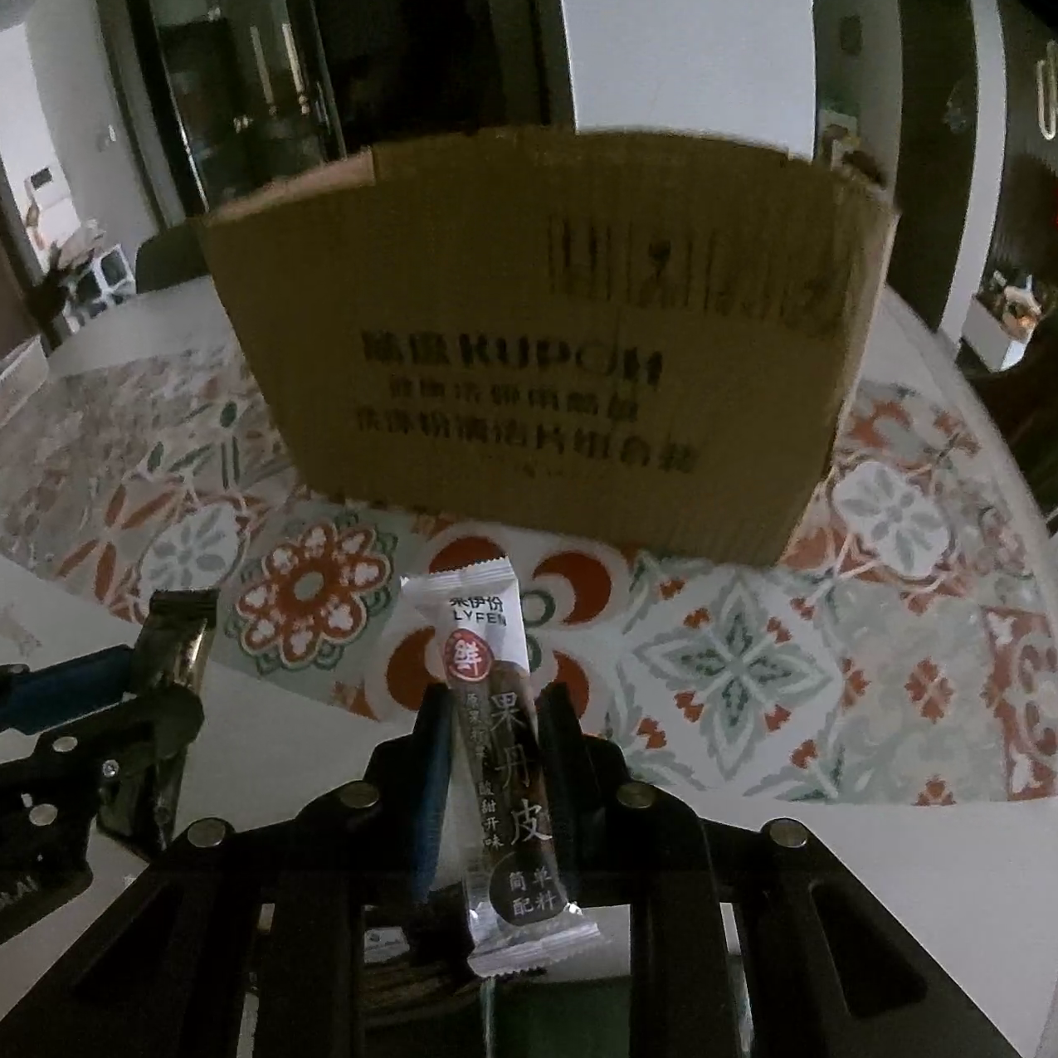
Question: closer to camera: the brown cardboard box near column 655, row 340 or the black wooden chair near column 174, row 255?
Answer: the brown cardboard box

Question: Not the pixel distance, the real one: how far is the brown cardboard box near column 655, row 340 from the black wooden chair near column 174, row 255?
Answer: 100.0cm

